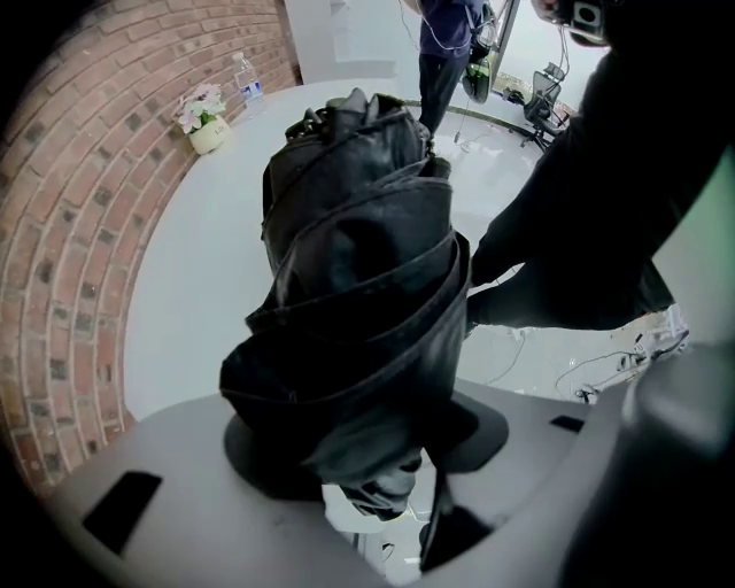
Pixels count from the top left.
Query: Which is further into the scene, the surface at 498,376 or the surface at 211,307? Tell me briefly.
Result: The surface at 498,376 sits farther back.
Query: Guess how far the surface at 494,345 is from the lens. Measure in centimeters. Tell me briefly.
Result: That's 88.5 centimeters.
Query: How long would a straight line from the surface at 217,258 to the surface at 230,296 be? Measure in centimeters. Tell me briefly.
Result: 7.5 centimeters
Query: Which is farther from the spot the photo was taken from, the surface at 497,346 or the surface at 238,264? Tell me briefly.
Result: The surface at 497,346 is further.
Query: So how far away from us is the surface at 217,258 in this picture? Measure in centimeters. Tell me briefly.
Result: It's about 21.7 centimeters away.
